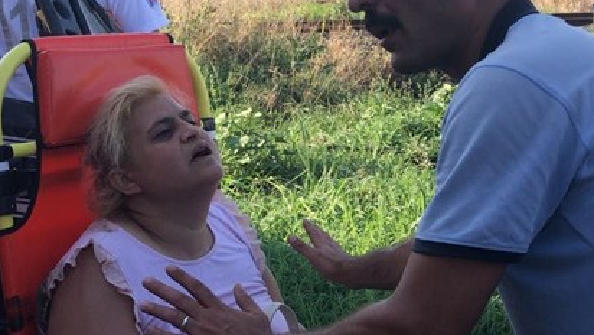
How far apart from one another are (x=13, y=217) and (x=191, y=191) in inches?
16.4

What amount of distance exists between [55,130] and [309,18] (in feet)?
30.7

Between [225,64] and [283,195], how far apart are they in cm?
366

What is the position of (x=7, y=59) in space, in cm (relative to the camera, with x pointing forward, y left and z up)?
(257, 69, 26)

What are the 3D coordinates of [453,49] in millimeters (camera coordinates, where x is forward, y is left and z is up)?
(1887, -278, 208)

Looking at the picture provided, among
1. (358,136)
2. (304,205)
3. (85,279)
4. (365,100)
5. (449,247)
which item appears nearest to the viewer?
(449,247)

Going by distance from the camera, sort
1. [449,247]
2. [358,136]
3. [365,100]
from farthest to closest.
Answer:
1. [365,100]
2. [358,136]
3. [449,247]

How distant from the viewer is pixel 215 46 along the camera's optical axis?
953 centimetres

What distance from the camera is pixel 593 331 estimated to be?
1.74 m

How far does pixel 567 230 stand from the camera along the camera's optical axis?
1.70 meters

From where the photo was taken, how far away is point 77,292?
237 cm

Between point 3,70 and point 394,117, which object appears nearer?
point 3,70

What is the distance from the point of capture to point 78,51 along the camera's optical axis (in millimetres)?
2685

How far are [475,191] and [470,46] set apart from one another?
36 cm

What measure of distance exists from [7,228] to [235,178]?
3.98 meters

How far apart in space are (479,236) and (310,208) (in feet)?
13.5

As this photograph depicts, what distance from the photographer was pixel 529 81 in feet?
5.35

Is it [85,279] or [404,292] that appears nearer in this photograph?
[404,292]

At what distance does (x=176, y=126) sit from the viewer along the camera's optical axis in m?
2.64

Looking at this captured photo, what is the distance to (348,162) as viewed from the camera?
271 inches

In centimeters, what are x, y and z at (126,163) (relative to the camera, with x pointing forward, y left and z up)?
(256, 41, 1)

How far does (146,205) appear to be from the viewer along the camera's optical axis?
2574 mm

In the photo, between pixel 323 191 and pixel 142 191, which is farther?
pixel 323 191
